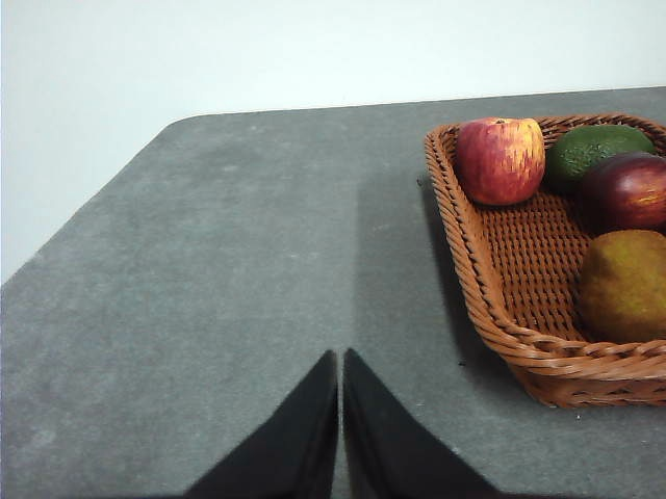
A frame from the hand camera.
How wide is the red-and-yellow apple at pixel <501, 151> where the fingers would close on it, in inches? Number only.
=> 2.6
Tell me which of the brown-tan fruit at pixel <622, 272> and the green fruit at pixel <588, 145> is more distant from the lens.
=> green fruit
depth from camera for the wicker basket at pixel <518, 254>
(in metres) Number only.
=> 0.339
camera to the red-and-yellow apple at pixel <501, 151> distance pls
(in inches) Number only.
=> 14.1
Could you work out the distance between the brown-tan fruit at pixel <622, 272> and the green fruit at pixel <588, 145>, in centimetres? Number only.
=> 17.0
